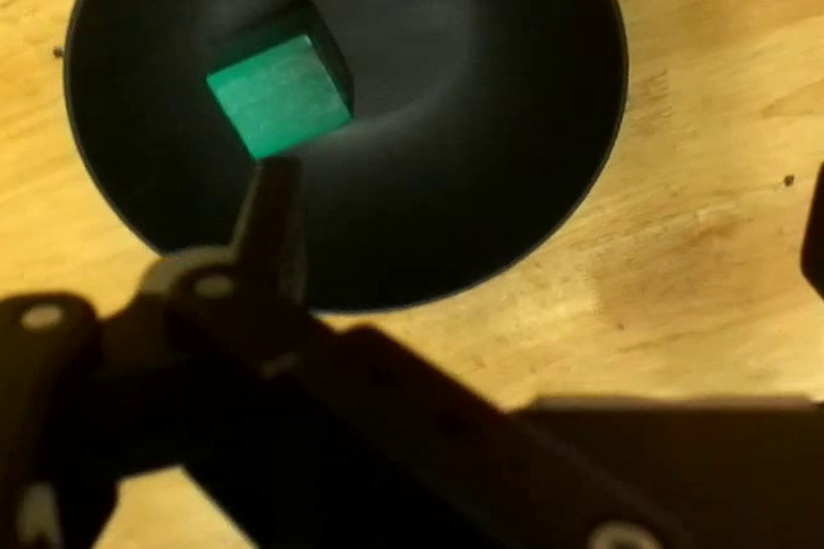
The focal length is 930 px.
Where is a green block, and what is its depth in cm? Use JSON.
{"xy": [279, 94], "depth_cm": 34.2}
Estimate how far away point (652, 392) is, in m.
0.47
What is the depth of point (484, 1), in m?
0.34
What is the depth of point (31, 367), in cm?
9.7
